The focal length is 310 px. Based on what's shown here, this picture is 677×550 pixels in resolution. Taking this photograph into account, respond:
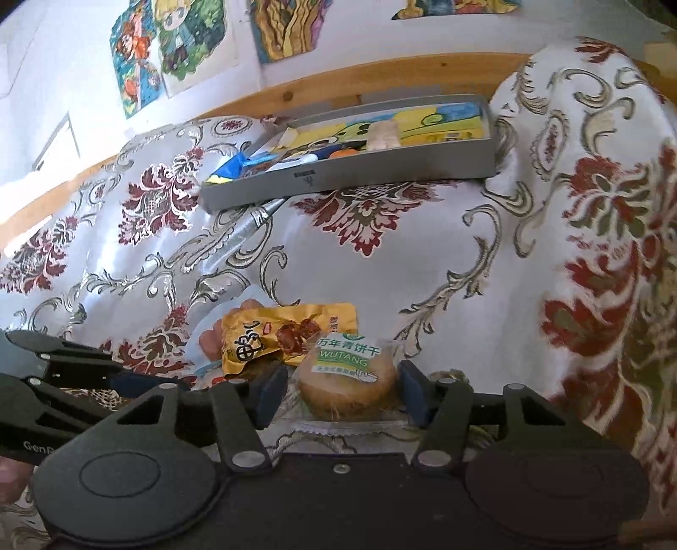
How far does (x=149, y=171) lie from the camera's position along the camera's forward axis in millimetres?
437

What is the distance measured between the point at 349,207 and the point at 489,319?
15.8cm

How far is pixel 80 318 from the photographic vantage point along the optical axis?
27.1cm

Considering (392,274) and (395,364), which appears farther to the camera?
(392,274)

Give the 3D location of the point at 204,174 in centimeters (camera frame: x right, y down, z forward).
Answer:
(-21.0, -17.7, 42.6)

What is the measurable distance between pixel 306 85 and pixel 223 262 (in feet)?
1.291

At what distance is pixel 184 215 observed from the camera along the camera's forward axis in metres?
0.404

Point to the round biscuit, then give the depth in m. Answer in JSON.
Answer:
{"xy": [349, 379], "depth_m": 0.126}

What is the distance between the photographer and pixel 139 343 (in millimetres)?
271

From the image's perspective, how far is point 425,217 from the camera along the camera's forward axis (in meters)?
0.231

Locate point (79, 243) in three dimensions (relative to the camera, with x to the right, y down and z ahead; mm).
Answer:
(-440, -80, 387)

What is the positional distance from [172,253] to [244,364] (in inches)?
10.90

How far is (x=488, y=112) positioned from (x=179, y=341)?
42.0cm

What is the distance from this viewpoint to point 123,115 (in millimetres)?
729

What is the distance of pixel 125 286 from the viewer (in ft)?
1.098

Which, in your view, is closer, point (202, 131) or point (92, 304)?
point (92, 304)

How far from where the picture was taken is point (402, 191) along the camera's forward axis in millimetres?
264

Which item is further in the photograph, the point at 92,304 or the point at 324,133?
the point at 324,133
